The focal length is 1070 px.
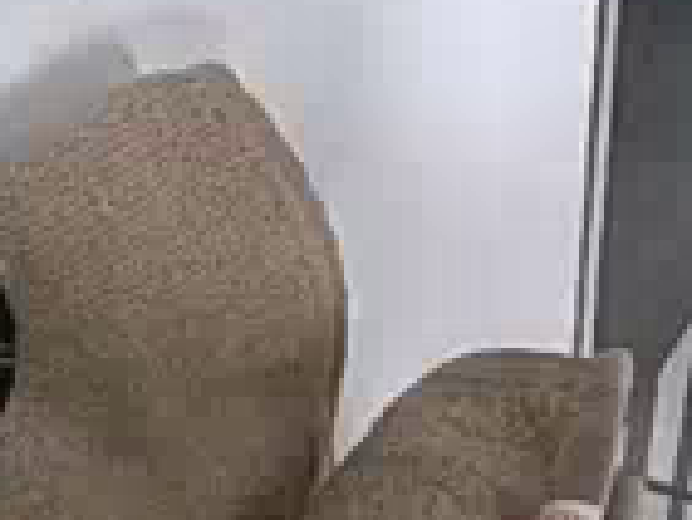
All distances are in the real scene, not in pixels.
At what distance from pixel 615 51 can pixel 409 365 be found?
3025mm

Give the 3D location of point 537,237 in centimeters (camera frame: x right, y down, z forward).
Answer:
(8.6, -0.9, 47.9)

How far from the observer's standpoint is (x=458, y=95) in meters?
0.39

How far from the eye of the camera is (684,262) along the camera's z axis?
4511 millimetres

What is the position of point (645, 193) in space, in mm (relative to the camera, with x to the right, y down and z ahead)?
(1076, -234, 3834)

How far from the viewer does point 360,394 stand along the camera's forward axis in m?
0.38

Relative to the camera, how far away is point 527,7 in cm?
41.6

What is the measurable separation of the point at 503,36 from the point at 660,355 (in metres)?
4.35

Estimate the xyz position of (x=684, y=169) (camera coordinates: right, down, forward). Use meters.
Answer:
(1.329, -0.352, 4.191)

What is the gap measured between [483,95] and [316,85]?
104 millimetres

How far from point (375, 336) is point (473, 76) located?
0.10m

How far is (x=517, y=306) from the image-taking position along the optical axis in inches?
18.93

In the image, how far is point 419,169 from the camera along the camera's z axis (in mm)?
373

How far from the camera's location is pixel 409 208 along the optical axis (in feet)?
1.23

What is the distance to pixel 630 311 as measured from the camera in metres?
3.98

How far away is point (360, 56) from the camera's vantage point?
0.33 metres
